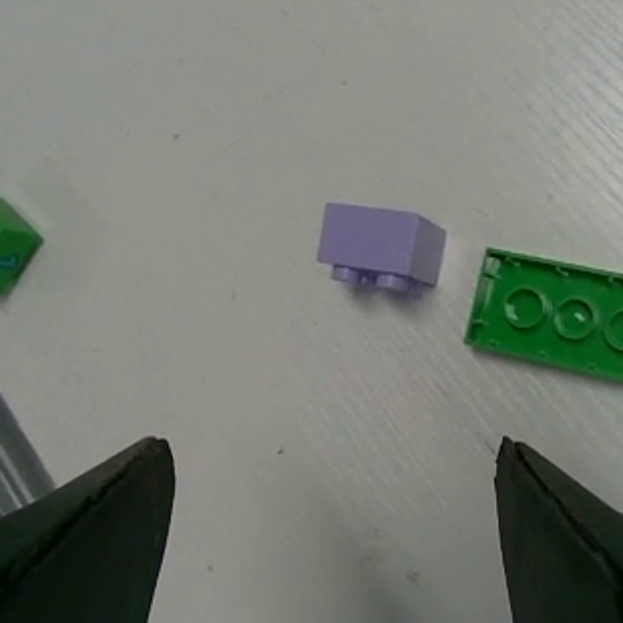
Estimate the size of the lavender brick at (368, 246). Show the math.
Actual size ≈ 4.1 cm
Edge pixels: (321, 239), (442, 257)
Size in the image = √((442 − 321)² + (257 − 239)²) = 122 px
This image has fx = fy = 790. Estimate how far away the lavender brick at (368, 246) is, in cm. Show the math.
Distance from the camera = focal length × actual size / size in the image = 790 × 4.1 / 122 = 26.5 cm
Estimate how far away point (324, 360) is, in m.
0.283
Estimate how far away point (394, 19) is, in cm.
27.5
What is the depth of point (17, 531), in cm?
9.7
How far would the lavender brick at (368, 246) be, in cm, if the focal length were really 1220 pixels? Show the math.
Distance from the camera = focal length × actual size / size in the image = 1220 × 4.1 / 122 = 41.0 cm
